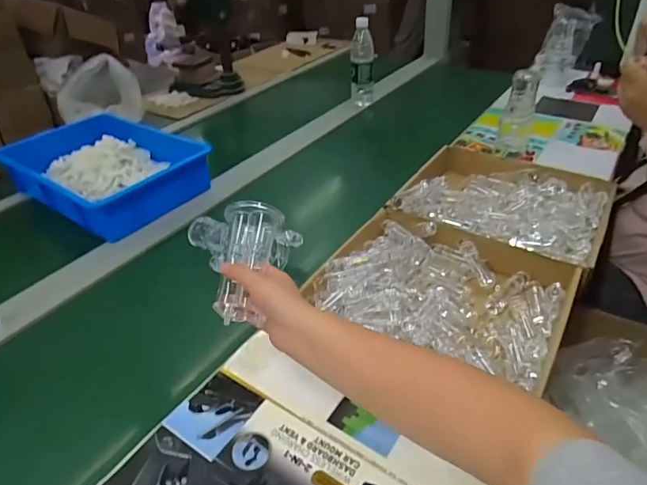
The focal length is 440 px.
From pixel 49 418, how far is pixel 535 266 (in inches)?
31.91

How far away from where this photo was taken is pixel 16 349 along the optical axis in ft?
2.26

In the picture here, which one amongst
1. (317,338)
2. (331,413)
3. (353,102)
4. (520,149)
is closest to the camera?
(317,338)

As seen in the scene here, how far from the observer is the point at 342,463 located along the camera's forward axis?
46.4 cm

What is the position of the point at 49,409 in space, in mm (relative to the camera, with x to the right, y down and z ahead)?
(-454, 276, 733)

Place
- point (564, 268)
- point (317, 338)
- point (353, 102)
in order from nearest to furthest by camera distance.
1. point (317, 338)
2. point (564, 268)
3. point (353, 102)

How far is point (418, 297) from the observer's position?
1.980ft

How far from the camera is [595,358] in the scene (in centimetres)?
75.7

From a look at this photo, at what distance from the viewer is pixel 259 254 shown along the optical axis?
518mm

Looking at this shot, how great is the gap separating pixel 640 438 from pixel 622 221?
409 millimetres

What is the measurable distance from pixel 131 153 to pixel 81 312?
413 millimetres

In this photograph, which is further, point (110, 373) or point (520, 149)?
point (520, 149)

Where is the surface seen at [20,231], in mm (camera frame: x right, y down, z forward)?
(-739, -27, 1083)

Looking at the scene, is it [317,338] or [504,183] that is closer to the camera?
[317,338]

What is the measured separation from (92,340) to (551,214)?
823 mm

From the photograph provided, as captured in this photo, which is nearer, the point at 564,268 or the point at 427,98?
the point at 564,268

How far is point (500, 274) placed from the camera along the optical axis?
2.220 feet

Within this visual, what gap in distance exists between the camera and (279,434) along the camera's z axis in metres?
0.49

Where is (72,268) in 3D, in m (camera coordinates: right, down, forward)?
(-0.433, 0.045, 0.765)

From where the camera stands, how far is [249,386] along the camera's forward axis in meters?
0.54

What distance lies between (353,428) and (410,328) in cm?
14.4

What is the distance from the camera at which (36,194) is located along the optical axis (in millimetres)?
900

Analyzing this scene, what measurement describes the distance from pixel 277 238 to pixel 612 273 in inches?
24.62
